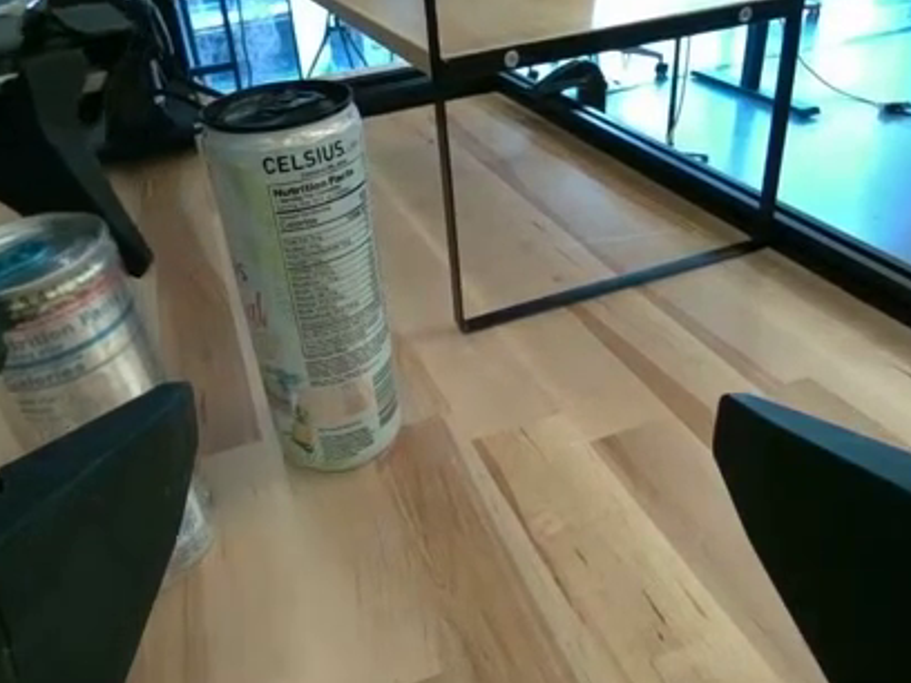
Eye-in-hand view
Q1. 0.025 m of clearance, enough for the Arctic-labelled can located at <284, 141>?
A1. no

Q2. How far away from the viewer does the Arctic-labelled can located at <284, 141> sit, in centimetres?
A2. approximately 23.7 cm

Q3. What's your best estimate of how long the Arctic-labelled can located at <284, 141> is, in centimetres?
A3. approximately 15.8 cm

